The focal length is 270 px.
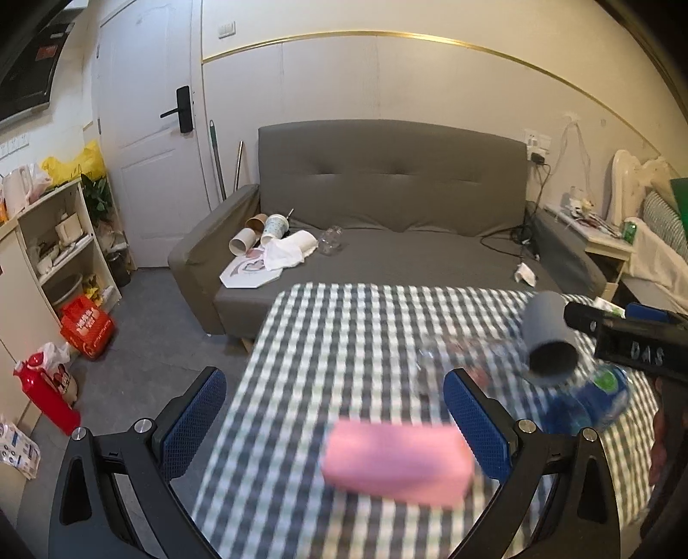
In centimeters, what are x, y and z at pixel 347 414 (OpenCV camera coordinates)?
(1.2, 10.9, 22.4)

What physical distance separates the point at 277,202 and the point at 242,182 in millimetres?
269

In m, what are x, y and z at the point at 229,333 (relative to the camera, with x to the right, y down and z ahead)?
(-0.351, 0.129, 0.842)

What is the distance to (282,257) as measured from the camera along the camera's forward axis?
0.836 m

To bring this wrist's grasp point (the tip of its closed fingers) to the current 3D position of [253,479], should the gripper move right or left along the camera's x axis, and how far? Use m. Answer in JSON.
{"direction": "left", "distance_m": 0.065}

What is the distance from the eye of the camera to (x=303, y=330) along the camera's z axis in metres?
0.315

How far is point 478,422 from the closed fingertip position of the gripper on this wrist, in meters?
0.076

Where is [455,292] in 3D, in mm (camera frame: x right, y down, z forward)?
(177, -4, 356)

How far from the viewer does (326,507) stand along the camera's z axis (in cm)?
15.4

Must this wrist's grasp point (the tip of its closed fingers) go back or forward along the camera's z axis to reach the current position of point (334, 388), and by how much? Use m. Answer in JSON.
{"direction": "forward", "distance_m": 0.117}

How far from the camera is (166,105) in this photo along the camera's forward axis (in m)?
0.894

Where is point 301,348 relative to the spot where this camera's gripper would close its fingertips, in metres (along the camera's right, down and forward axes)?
(-0.036, 0.025, 0.161)

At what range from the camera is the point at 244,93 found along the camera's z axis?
879mm

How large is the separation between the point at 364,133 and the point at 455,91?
1.547 feet

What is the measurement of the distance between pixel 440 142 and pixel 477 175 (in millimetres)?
206

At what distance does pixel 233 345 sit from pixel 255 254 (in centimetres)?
37.2

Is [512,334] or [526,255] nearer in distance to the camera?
[512,334]

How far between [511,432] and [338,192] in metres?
1.046

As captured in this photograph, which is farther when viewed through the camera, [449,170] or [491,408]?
[449,170]

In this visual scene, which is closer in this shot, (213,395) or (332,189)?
(213,395)

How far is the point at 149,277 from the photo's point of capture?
1464mm

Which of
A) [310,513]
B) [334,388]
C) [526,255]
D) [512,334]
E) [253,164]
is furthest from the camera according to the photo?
[253,164]

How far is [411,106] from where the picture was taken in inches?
33.91

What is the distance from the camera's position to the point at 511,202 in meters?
0.902

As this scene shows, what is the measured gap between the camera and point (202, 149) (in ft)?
3.447

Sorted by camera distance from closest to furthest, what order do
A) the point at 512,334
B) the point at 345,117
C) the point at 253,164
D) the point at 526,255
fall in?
the point at 512,334, the point at 526,255, the point at 345,117, the point at 253,164

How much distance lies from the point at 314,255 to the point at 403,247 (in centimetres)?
31.6
